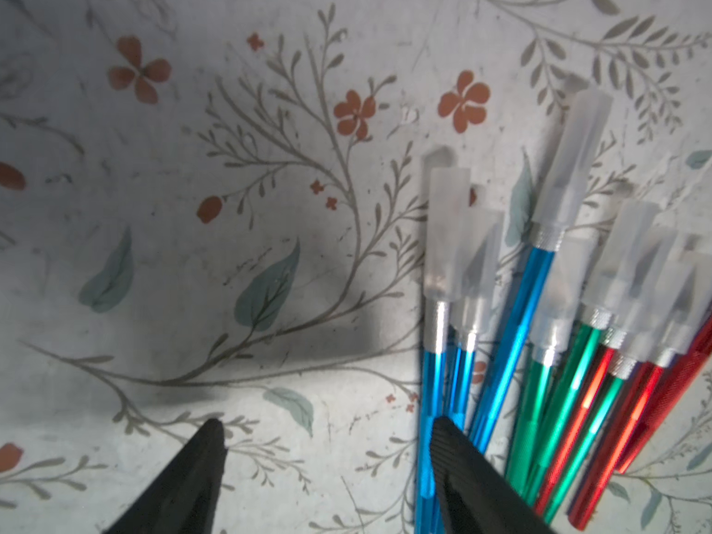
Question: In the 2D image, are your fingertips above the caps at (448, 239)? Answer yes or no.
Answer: no

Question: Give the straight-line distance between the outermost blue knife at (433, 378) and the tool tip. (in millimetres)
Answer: approximately 46 mm

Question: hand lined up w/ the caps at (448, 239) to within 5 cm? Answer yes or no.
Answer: no

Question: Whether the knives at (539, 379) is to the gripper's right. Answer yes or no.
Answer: yes

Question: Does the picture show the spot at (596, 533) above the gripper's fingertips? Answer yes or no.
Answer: no

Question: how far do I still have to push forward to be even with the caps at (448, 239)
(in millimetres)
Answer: approximately 32 mm

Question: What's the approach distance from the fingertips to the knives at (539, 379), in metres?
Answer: approximately 0.029 m

